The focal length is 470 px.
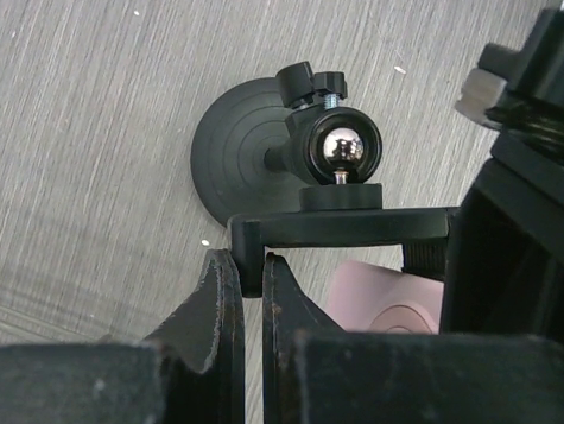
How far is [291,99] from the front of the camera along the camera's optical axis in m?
0.17

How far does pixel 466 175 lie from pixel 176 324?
296 mm

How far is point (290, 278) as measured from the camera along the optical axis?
117 millimetres

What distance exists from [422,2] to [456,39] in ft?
0.12

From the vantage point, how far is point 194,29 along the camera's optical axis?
0.33 meters

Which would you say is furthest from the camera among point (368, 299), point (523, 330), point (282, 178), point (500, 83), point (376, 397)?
point (282, 178)

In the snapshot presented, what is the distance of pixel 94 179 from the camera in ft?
1.07

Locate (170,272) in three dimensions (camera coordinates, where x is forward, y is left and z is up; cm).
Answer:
(32.8, 7.9, -4.3)

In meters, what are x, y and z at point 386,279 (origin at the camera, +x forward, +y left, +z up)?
(0.175, -0.039, -0.025)

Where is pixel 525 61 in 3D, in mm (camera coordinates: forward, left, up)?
(58, -30, 19)

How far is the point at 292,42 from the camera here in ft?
1.09

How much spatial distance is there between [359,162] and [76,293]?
0.26 m

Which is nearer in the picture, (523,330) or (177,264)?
(523,330)

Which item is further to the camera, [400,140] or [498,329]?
[400,140]

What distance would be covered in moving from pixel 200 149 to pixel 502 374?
300mm

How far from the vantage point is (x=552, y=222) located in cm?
6.4

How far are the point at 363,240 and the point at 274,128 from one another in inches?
7.83

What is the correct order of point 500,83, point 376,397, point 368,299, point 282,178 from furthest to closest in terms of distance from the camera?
point 282,178 > point 368,299 > point 500,83 > point 376,397

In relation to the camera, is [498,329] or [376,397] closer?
[376,397]

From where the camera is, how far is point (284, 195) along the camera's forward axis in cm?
31.9

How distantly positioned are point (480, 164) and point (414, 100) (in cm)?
6.5

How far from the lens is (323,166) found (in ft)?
0.49

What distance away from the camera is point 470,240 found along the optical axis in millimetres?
87
